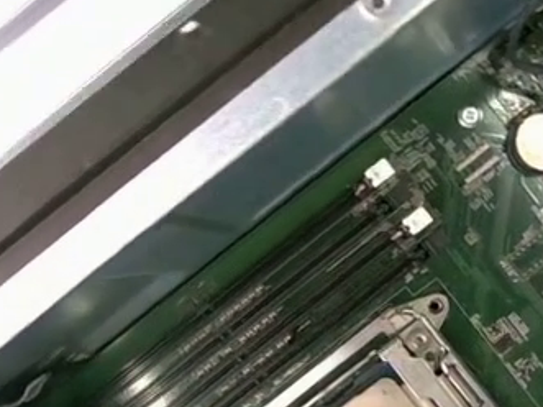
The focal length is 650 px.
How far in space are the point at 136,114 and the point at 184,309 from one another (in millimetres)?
157

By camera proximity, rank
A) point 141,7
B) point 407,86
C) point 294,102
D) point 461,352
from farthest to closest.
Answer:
point 141,7, point 461,352, point 407,86, point 294,102

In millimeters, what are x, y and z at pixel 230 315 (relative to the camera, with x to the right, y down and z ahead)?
(-14, 41, 235)

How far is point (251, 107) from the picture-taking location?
8.9cm

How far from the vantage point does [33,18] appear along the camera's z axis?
278 millimetres

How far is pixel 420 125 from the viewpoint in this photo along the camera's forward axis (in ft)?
0.77

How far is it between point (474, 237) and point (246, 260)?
8.3 centimetres

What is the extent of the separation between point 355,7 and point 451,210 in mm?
156

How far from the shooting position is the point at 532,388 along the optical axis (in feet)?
0.73

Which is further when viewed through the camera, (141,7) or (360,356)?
(141,7)

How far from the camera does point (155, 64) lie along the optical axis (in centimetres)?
8.9

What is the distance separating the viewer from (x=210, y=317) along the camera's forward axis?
0.774ft

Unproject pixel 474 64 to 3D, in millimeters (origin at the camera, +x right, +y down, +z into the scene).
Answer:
(72, -49, 229)

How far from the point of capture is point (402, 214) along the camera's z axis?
227 mm

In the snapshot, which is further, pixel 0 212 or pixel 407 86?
pixel 407 86

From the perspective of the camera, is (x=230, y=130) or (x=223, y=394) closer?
(x=230, y=130)

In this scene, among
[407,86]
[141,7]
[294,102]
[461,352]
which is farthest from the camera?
[141,7]

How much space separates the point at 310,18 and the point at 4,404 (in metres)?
0.18

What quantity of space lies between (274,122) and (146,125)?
0.66 inches

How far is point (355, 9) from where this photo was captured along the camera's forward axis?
0.289 ft

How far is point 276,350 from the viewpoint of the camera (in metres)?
0.23

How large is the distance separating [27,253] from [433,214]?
0.550 feet

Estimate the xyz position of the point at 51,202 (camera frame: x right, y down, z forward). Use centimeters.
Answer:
(-2.9, 0.0, 9.0)
